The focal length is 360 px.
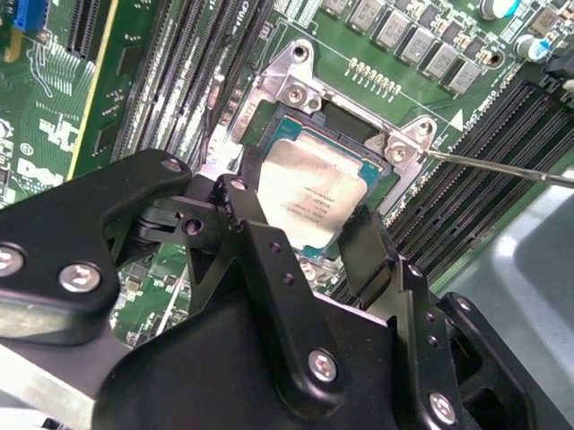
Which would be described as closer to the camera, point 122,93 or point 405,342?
point 405,342

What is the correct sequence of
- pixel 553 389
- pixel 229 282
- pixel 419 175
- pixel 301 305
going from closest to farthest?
1. pixel 301 305
2. pixel 229 282
3. pixel 553 389
4. pixel 419 175

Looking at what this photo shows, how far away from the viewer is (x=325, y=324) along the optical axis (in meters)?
0.07

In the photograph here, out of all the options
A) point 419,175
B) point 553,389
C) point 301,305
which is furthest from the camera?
point 419,175

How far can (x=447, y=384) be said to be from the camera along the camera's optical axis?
0.07m

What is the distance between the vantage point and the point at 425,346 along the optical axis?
0.08 meters

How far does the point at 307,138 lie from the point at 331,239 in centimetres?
4.9

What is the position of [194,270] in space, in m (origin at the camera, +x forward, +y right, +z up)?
(0.105, -0.027, -0.017)

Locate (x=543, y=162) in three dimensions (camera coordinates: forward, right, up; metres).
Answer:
(0.144, 0.106, 0.021)

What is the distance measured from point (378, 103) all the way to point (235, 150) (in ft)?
0.20

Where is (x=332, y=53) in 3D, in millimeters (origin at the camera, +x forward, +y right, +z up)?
(128, 17, 58)

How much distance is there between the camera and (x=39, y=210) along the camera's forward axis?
2.64 inches

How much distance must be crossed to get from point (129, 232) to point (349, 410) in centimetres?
6.9

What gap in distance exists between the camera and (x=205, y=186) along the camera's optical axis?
0.12 metres

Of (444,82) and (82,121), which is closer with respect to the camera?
(82,121)

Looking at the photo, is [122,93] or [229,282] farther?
[122,93]

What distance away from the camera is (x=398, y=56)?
12.6 centimetres

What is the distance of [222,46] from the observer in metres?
0.13

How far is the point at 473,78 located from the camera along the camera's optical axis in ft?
0.41

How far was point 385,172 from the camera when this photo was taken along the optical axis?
0.14 m

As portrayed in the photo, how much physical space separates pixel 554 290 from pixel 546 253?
1.8cm

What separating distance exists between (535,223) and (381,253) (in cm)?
8.4

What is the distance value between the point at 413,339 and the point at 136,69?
12.4 cm
